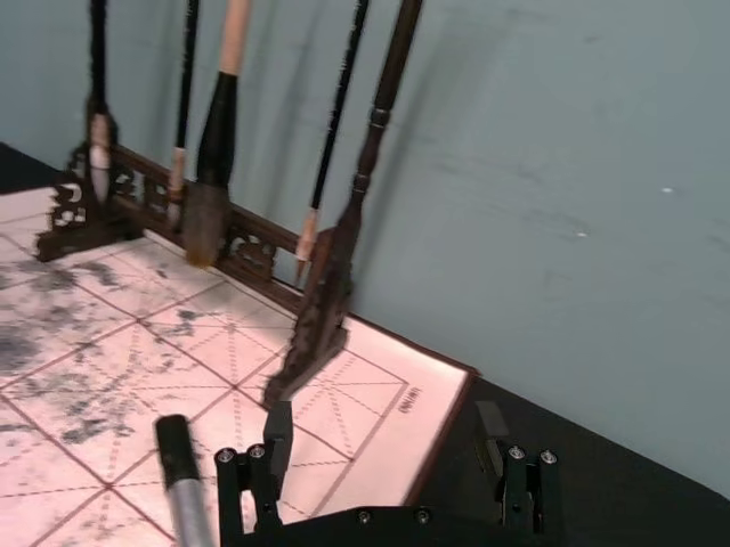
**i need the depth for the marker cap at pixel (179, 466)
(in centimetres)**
~24.5 cm.

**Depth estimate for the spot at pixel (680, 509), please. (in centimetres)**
~33.3 cm.

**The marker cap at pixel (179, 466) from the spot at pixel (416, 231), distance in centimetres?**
~26.7 cm.

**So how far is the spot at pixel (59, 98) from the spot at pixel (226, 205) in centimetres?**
~37.2 cm.

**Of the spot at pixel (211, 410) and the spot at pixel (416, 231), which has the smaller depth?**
The spot at pixel (211, 410).

